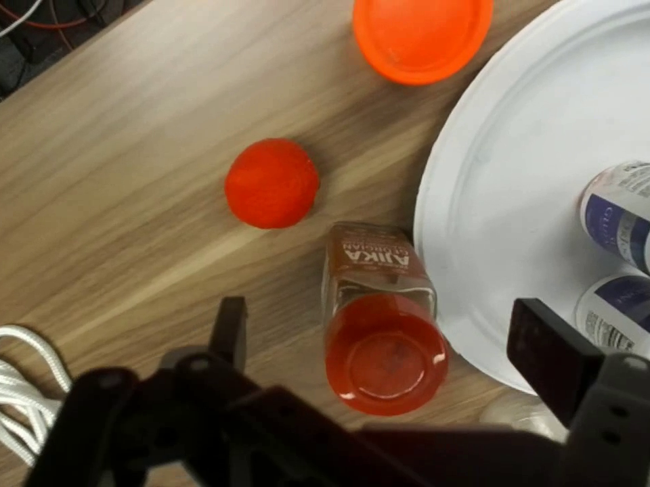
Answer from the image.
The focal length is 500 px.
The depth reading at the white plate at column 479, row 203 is 27 centimeters.
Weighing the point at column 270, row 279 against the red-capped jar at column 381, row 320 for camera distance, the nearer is the red-capped jar at column 381, row 320.
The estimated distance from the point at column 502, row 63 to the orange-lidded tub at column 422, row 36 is 5 centimeters.
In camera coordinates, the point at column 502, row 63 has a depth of 23 centimeters.
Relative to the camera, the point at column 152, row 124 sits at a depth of 25 centimeters.
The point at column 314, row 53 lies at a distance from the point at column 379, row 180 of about 7 centimeters.
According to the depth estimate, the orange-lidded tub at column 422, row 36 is 19 centimeters from the camera.
